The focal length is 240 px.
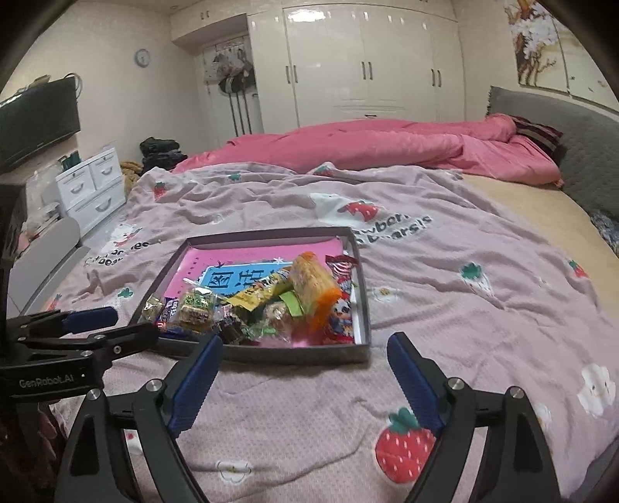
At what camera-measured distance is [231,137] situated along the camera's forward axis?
2.96 m

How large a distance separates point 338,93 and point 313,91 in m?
0.27

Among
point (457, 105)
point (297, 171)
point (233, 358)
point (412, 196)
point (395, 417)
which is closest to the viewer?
point (395, 417)

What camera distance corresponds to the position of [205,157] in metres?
0.93

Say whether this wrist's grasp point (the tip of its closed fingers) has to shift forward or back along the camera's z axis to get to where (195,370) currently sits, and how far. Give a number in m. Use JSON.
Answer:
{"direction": "back", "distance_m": 0.047}

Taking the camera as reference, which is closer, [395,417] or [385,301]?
[395,417]

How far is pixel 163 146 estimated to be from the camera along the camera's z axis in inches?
67.15

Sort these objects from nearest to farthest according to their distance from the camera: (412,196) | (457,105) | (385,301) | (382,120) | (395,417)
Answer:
(395,417) → (385,301) → (412,196) → (382,120) → (457,105)

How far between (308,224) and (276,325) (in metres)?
0.27

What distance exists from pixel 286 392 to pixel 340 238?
25.9 cm

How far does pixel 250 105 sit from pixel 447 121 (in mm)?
2576

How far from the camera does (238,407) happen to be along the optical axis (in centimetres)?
20.1

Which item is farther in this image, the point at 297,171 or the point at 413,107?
the point at 413,107

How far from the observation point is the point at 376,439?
16.0cm

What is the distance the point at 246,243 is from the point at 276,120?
2.50 m

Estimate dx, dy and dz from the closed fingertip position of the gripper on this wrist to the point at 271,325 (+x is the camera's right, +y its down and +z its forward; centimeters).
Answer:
(-3.7, 2.0, 11.0)

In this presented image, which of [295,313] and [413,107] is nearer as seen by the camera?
[295,313]

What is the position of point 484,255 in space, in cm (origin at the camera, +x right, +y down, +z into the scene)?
(27.2, -2.3, 28.8)

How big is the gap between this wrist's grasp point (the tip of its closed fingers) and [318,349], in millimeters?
94

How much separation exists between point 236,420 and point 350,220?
38.1 centimetres

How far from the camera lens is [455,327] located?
22.7 centimetres

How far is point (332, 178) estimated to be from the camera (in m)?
0.59

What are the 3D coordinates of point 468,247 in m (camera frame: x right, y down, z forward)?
(0.251, -0.036, 0.306)

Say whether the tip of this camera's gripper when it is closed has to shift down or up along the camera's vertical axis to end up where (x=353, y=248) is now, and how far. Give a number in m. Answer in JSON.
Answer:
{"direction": "up", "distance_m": 0.070}

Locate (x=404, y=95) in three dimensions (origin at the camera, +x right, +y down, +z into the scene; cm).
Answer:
(108.2, -195.1, 194.5)

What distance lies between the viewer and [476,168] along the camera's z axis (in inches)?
27.81

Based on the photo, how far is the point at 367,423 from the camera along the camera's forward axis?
0.572 ft
